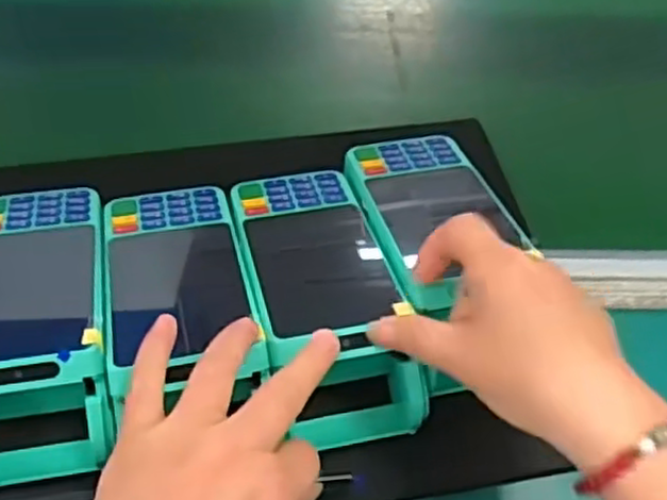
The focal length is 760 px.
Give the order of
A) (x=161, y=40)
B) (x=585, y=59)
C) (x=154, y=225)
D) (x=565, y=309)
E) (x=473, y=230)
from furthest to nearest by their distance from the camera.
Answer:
(x=161, y=40) → (x=585, y=59) → (x=154, y=225) → (x=473, y=230) → (x=565, y=309)

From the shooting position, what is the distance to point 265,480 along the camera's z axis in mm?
298

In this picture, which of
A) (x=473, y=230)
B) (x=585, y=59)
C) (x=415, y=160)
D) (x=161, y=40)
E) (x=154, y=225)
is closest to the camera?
(x=473, y=230)

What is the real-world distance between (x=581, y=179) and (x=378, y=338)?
1.946 ft

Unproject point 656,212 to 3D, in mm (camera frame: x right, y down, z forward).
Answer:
(353, -41, 848)

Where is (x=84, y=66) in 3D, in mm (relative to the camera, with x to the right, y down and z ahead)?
(-305, -225, 925)

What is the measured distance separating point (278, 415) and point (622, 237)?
2.133 ft

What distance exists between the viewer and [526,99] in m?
0.899

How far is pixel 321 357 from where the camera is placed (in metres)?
0.356

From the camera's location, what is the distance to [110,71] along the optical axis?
0.937 m

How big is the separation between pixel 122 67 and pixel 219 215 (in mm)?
571

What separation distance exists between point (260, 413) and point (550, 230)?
0.669 m

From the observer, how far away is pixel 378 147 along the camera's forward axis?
0.499 meters

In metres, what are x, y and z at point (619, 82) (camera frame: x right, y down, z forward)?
(0.309, -0.181, 0.837)

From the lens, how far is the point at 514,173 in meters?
0.925

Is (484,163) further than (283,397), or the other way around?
(484,163)

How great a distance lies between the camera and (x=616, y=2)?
2.662 feet

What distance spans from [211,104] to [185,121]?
0.136ft

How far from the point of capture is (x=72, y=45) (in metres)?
0.906

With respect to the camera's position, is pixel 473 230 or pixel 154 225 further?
pixel 154 225

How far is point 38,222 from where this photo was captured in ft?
1.431

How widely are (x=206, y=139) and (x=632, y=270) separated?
632mm

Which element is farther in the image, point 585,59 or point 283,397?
point 585,59
